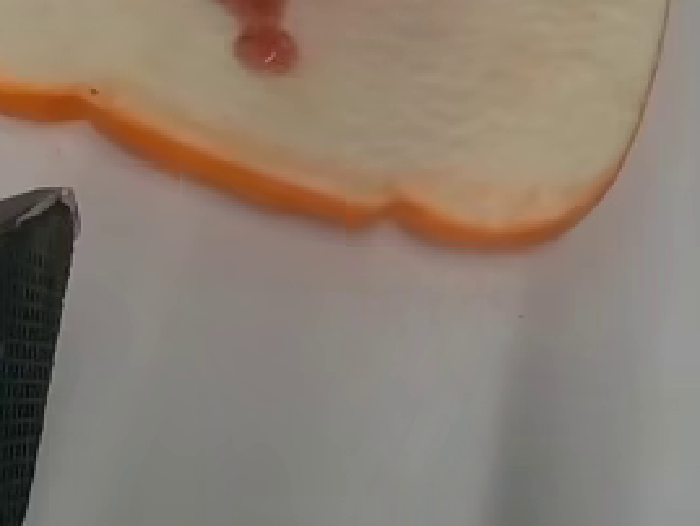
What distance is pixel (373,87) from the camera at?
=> 7.2 in
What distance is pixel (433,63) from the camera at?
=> 7.3 in
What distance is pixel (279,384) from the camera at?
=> 6.8 in
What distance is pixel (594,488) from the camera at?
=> 6.6 in
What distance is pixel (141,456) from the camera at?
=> 6.6 in
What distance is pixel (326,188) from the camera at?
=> 7.0 in
